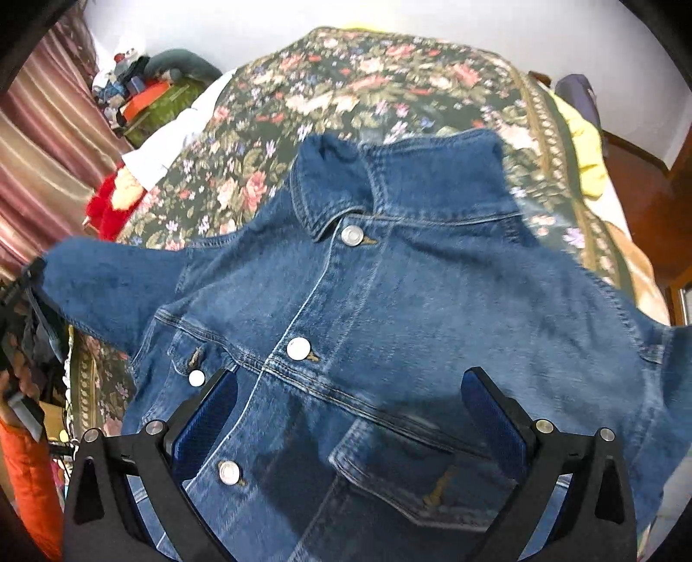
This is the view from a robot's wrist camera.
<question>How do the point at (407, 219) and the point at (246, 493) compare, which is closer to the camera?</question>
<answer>point at (246, 493)</answer>
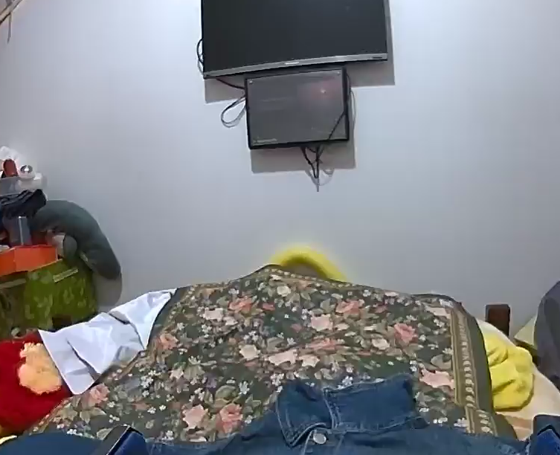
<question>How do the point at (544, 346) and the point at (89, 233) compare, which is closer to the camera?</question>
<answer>point at (544, 346)</answer>
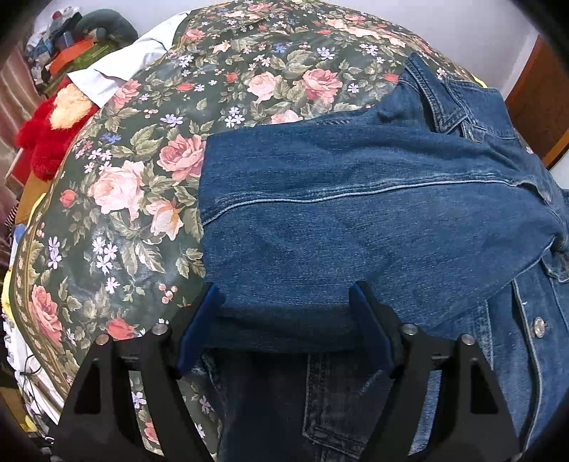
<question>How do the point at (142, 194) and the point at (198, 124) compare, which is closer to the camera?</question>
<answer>point at (142, 194)</answer>
